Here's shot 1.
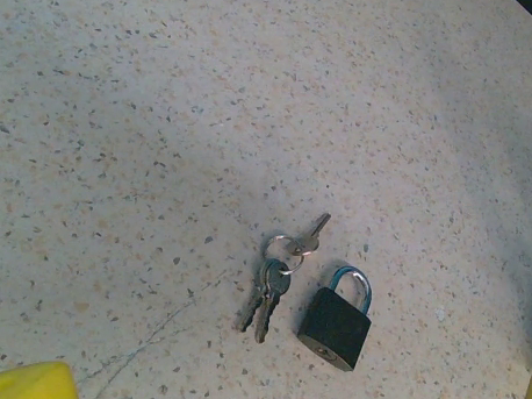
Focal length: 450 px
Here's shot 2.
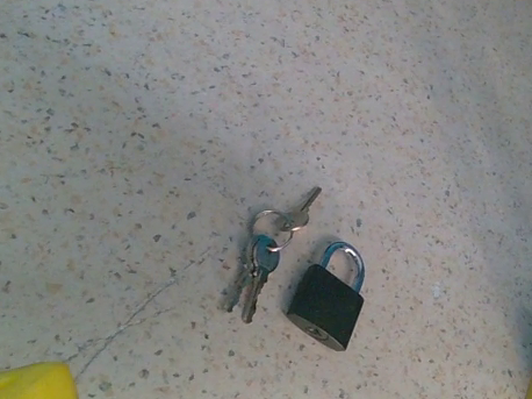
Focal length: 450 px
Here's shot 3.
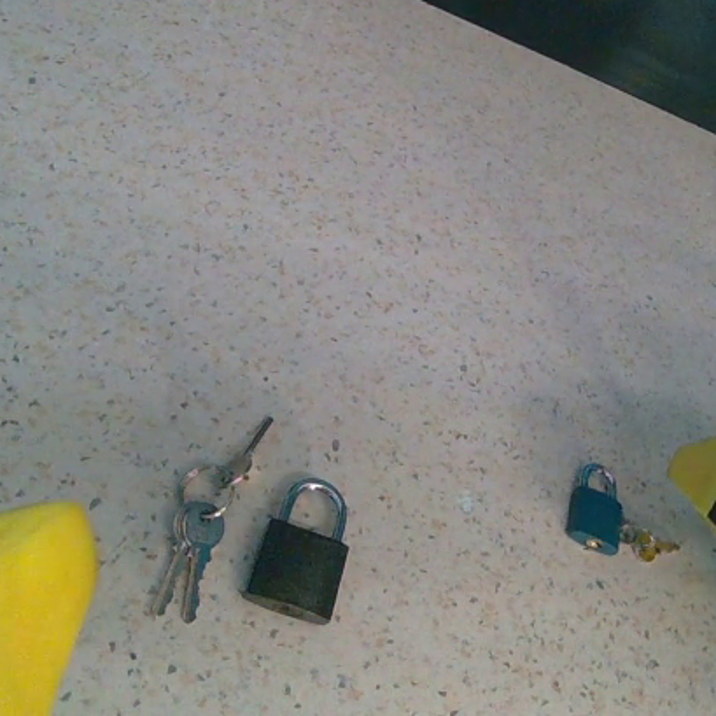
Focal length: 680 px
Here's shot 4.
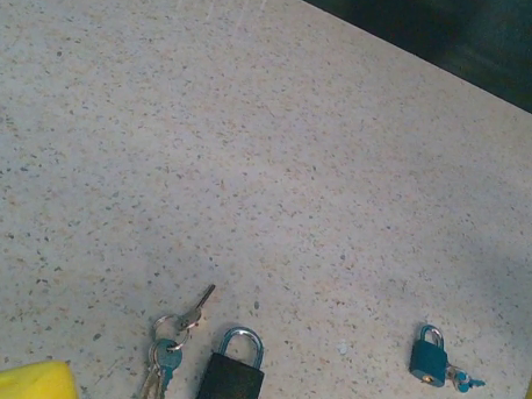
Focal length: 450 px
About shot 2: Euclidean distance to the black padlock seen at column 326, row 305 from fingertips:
115 mm.
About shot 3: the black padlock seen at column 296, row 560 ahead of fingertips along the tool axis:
106 mm.
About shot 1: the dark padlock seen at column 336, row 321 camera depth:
218 mm.
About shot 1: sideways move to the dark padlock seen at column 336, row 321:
Right by 18 mm.
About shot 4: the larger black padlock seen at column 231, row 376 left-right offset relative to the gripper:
Left by 36 mm.
